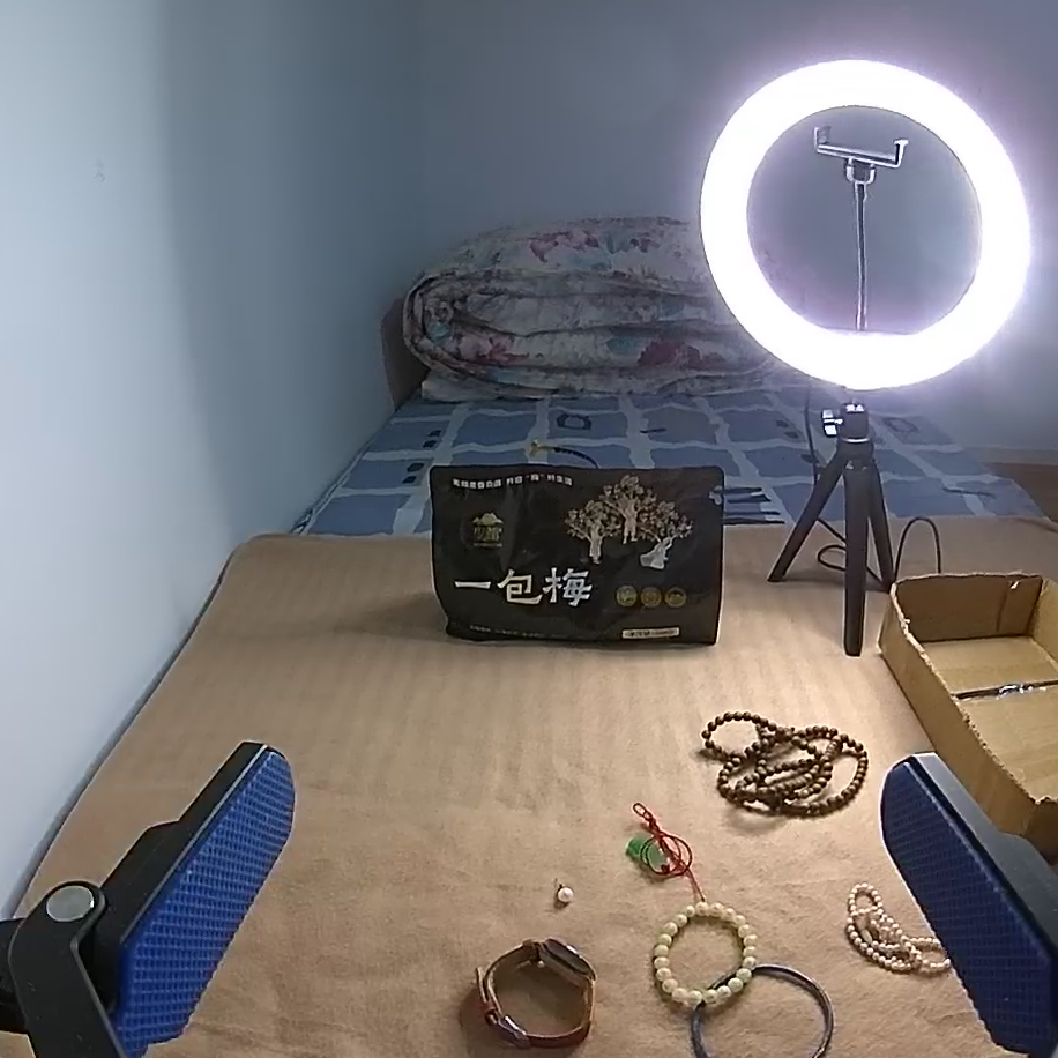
How long would the black snack bag at pixel (535, 550) be if I held it up to a ruler? Tell me briefly.
=> Somewhere around 234 millimeters.
i need the depth for the tripod at pixel (856, 471)
Tell me briefly.
=> Looks like 562 millimeters.
How much is the width of the black snack bag at pixel (535, 550)? Tell me briefly.
=> The black snack bag at pixel (535, 550): about 143 millimeters.
